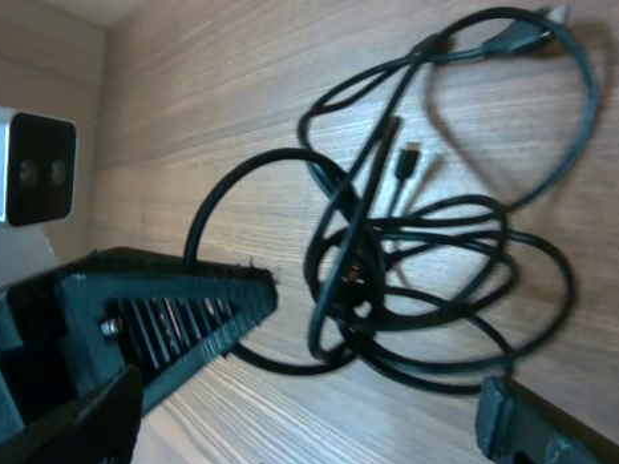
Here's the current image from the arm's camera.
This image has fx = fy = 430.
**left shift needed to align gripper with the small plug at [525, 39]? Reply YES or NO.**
NO.

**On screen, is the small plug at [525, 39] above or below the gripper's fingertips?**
Above.

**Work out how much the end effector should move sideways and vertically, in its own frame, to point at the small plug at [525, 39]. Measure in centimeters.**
12.9 cm right and 7.3 cm up.

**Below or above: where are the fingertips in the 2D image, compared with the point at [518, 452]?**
Above.

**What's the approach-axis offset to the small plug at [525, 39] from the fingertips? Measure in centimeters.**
22.3 cm.

